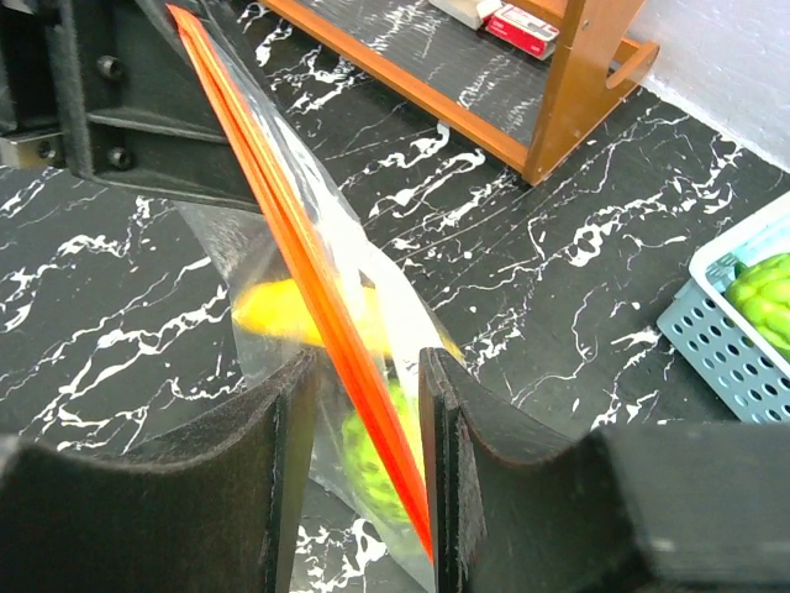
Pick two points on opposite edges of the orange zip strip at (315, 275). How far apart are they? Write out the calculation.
Real span ≈ 1.0 cm
Edges: (298, 283), (327, 270)
Apparent span = √((327 − 298)² + (283 − 270)²) = 32 px
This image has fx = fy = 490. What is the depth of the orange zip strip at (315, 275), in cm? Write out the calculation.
Depth = focal length × real span / apparent span = 490 × 1.0 / 32 = 15.3 cm
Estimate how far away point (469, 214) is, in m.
0.417
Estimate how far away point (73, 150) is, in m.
0.163
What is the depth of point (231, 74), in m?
0.152
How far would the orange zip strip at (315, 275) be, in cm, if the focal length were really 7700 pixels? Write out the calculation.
Depth = focal length × real span / apparent span = 7700 × 1.0 / 32 = 240.6 cm
